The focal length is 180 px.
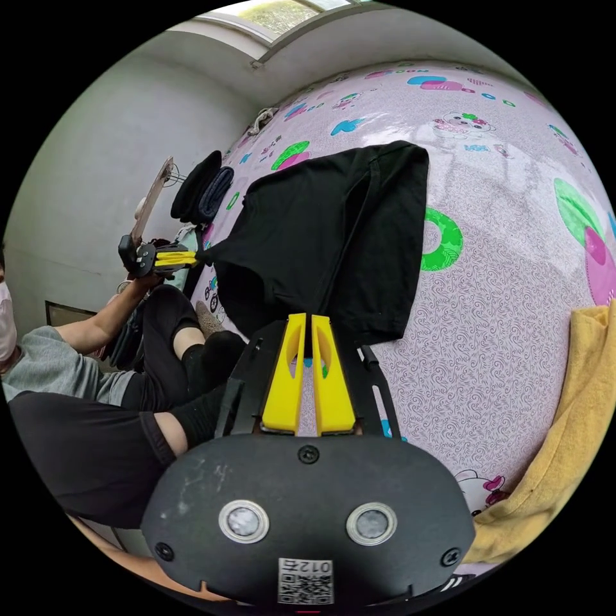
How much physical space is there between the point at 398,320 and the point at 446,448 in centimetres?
25.9

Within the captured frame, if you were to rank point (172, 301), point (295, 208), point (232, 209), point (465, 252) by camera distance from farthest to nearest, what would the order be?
1. point (232, 209)
2. point (172, 301)
3. point (295, 208)
4. point (465, 252)

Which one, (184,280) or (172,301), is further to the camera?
(184,280)

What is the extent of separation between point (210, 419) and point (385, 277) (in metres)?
0.58

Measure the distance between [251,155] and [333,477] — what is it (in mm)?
1746

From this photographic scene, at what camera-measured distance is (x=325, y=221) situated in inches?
17.88

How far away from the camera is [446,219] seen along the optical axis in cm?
27.8

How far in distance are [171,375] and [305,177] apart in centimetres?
96.0

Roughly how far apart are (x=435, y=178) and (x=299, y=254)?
0.41 m

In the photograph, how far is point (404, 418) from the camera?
0.895 feet

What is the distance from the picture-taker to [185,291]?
3.502 feet

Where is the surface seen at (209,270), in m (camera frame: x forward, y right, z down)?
(0.917, -0.560, -0.249)

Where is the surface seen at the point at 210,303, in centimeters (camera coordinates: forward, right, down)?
(81.2, -48.0, -5.6)

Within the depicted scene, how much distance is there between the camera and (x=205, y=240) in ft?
3.74

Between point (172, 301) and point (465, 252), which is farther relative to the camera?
point (172, 301)

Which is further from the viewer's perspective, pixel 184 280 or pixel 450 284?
pixel 184 280

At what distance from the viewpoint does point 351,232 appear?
0.40 meters

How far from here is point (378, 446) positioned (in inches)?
1.81

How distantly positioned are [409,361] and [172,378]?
2.805 ft

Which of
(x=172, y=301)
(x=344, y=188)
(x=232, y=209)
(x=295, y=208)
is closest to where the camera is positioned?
(x=344, y=188)

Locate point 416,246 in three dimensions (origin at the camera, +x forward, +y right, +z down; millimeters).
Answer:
(303, 209, -133)

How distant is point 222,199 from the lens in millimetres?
1142

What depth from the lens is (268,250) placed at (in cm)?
56.6
